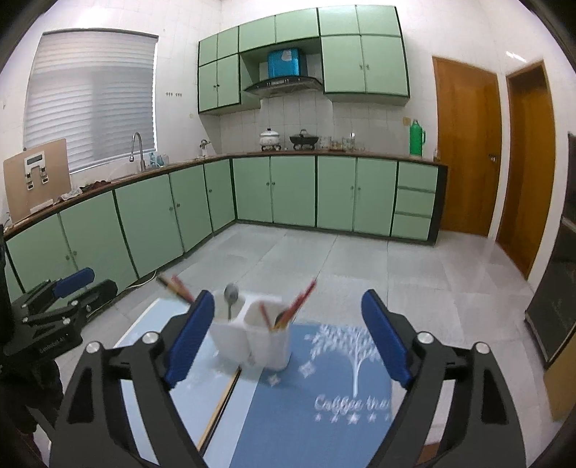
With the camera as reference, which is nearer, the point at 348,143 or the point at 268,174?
the point at 348,143

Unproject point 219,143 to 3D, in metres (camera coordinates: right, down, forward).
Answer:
(-0.944, -1.240, 2.775)

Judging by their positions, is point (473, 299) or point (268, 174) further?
point (268, 174)

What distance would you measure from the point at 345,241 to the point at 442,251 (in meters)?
0.95

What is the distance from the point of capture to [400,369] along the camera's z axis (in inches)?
2.79

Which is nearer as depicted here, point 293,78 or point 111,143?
point 111,143

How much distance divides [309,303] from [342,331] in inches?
33.64

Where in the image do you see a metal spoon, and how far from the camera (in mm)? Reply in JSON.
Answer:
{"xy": [230, 294], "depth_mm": 376}

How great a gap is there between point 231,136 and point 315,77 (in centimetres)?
136.6

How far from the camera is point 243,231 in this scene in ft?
7.54

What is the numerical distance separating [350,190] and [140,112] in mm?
2197

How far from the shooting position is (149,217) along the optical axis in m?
1.41

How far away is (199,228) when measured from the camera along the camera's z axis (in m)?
1.94

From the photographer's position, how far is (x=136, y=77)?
4.535ft

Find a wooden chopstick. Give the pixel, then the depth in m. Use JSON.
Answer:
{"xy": [220, 407], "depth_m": 0.272}

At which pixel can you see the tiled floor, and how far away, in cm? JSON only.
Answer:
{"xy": [360, 259], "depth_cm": 168.2}

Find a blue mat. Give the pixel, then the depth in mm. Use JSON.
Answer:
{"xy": [316, 405], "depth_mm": 279}

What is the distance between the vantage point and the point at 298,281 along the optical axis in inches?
58.02

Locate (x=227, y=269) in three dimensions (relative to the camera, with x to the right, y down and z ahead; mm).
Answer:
(-456, 266, 1630)

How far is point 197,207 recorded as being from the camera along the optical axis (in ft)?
6.21

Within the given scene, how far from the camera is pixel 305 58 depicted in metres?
1.94

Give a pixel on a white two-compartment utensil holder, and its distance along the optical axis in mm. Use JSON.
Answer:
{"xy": [251, 334], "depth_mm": 312}
